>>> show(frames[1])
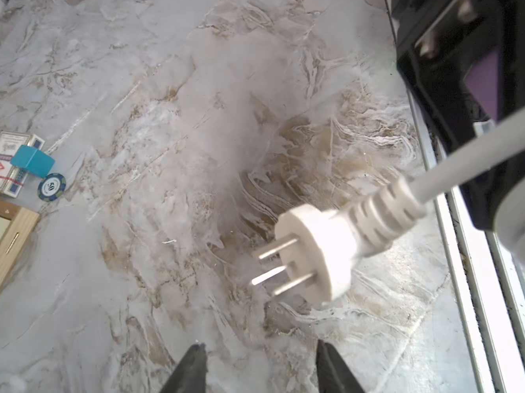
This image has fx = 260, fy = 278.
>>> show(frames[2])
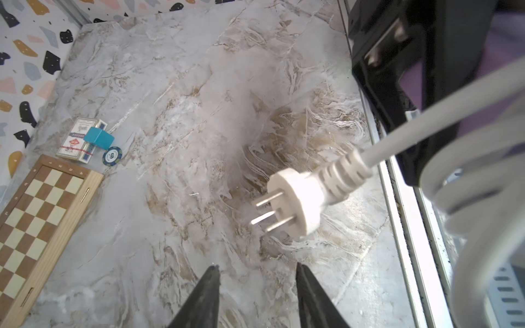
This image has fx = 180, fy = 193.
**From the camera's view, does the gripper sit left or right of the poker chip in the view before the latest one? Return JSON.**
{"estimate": "right"}

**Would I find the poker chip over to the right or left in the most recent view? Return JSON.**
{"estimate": "left"}

